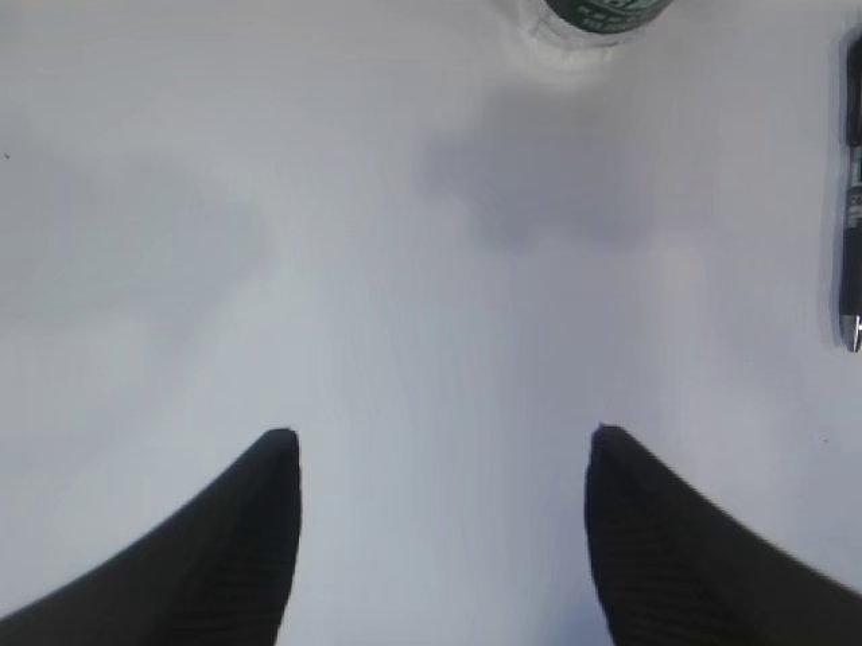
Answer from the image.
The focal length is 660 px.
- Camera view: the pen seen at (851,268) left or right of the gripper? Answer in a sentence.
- From the hand's current position, the pen seen at (851,268) is to the right.
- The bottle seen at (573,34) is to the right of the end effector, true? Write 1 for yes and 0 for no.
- 1
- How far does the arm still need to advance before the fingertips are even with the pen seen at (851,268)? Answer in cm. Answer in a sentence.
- The pen seen at (851,268) lies ahead of the gripper tips, along the gripper axis, by 16.3 cm.
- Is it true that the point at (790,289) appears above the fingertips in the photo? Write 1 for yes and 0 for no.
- 1.
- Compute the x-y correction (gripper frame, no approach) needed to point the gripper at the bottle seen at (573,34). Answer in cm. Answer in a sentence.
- The in-plane displacement from the gripper axis to the bottle seen at (573,34) amounts to 4.9 cm right and 7.7 cm up.
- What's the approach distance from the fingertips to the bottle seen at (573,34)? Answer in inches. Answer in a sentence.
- Counting only the direction the gripper points, the bottle seen at (573,34) is ahead of the jaw tips by 6.5 in.
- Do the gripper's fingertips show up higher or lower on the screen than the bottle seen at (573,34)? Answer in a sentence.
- The gripper's fingertips are lower in the image.
